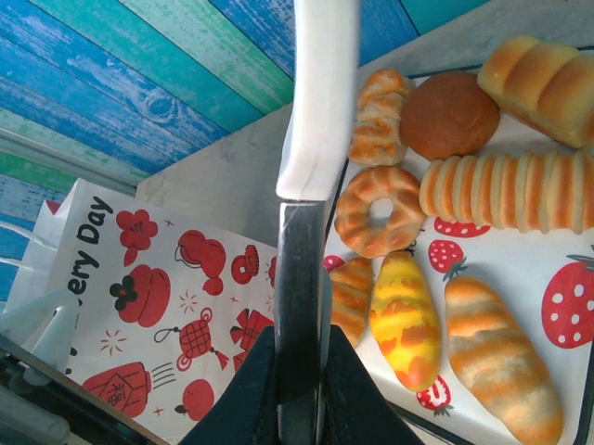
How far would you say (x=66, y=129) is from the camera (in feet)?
2.37

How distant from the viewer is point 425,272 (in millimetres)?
360

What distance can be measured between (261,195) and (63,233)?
30.7cm

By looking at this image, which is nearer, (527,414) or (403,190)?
(527,414)

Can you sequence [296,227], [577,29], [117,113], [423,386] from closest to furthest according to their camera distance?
1. [296,227]
2. [423,386]
3. [577,29]
4. [117,113]

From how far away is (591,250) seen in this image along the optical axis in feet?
0.91

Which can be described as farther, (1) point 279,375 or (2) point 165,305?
(2) point 165,305

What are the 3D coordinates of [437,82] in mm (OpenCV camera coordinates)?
(140, -138, 361)

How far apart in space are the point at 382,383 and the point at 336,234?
170 millimetres

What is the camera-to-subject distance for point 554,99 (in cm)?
26.0

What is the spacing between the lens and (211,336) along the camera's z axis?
37.1 centimetres

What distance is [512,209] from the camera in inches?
11.57

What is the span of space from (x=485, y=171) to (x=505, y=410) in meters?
0.19

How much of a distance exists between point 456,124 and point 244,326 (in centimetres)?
30.4

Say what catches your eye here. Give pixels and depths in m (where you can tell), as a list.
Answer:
- paper bag (148, 316): 0.327 m
- ridged loaf (506, 190): 0.295 m
- ring doughnut (378, 209)
- brown bun (448, 112): 0.343 m

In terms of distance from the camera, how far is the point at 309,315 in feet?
0.23

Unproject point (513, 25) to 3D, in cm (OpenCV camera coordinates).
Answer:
(22.9, -20.6, 38.1)

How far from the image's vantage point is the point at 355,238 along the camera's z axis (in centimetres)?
39.7
